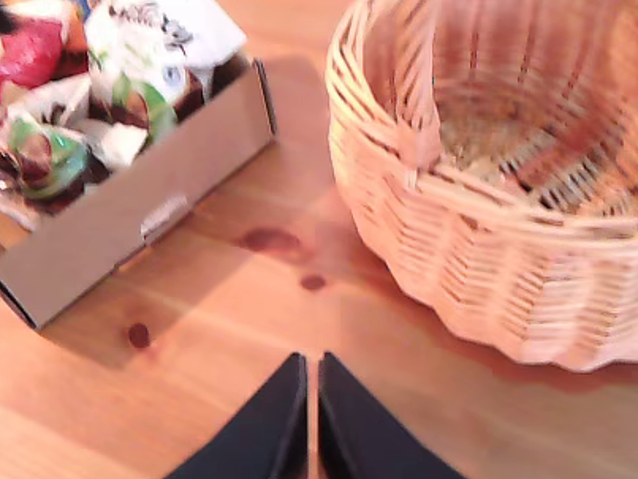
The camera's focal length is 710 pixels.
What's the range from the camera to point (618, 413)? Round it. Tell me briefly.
About 34 centimeters.

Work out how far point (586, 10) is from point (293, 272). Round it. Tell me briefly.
That's roughly 21 centimeters.

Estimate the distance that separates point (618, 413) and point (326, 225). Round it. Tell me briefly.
About 19 centimeters.

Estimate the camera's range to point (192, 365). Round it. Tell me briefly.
About 38 centimeters from the camera.

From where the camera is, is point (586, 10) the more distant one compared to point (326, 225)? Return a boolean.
False

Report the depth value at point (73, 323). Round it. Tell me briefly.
Roughly 41 centimeters.

